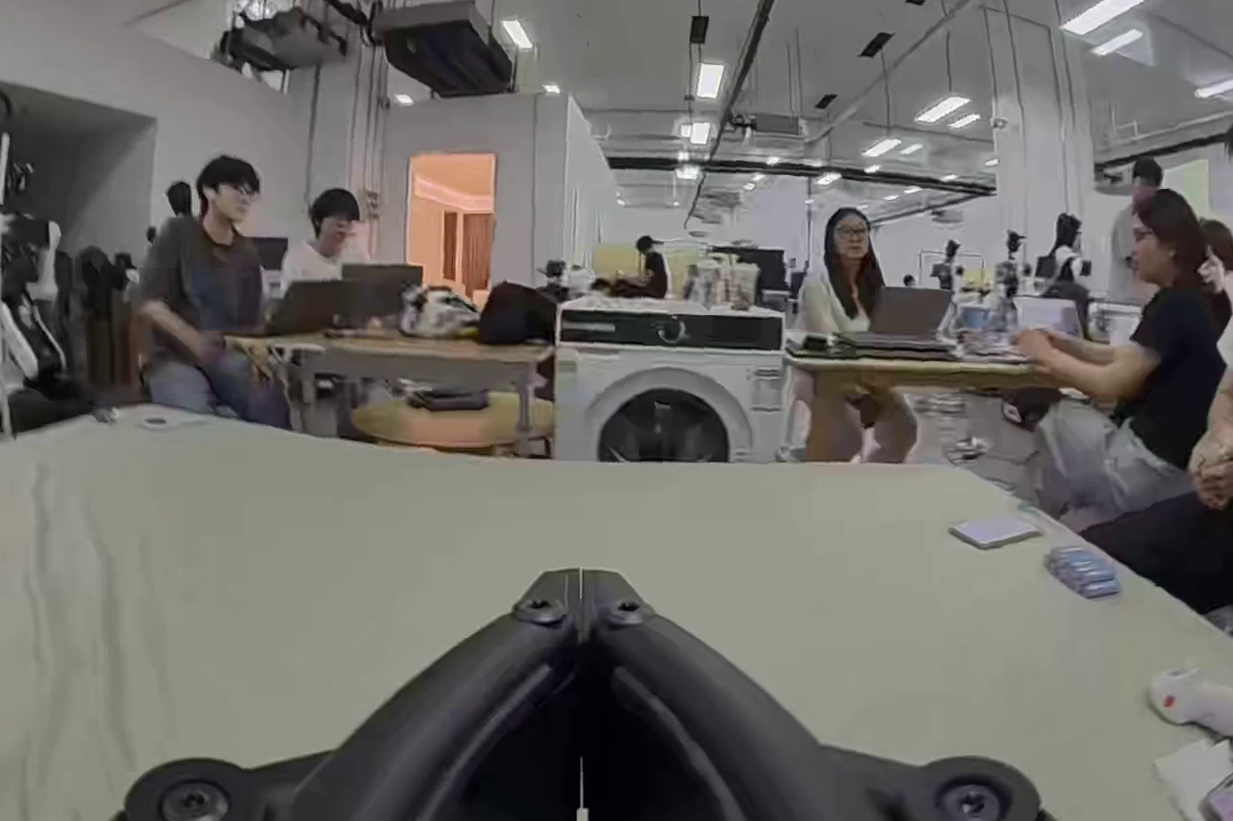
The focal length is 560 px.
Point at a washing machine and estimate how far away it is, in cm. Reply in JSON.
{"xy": [660, 380], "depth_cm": 139.2}
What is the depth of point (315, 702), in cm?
36.2
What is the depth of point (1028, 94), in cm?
450.7
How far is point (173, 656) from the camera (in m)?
0.369
